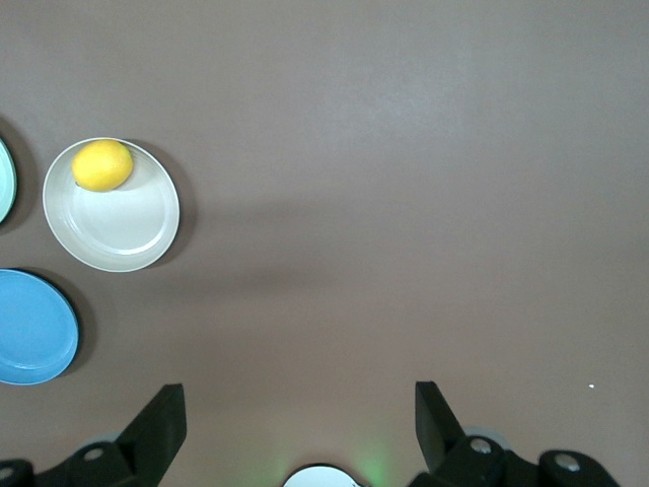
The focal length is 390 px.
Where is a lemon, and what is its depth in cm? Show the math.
Position in the image: (102, 164)
Edges: (74, 179), (129, 152)
Apparent size = √((129 − 74)² + (179 − 152)²) = 61 px
True size ≈ 7.9 cm
Distance from the camera = focal length × true size ÷ apparent size = 390 × 7.9 ÷ 61 = 50.5 cm
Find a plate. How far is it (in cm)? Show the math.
Position in the image: (118, 230)
Edges: (66, 249), (155, 160)
Apparent size = √((155 − 66)² + (249 − 160)²) = 126 px
True size ≈ 19.2 cm
Distance from the camera = focal length × true size ÷ apparent size = 390 × 19.2 ÷ 126 = 59.4 cm
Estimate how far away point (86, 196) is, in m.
0.583
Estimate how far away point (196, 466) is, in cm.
71.2
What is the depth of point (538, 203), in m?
0.596
